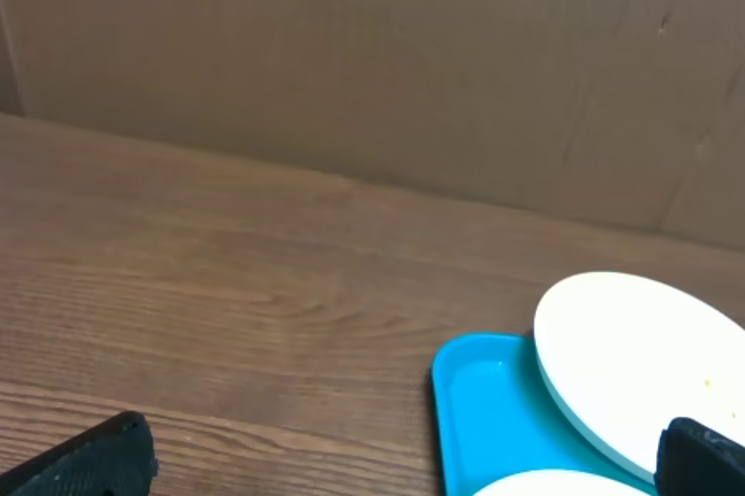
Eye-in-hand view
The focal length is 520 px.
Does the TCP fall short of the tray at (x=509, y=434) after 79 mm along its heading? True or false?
true
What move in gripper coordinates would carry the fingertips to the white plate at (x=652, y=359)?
18.2 cm right, then 16.5 cm down, then 24.1 cm forward
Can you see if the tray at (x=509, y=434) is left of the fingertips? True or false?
false
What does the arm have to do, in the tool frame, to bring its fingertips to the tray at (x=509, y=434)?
6.3 cm right, then 16.3 cm down, then 16.6 cm forward
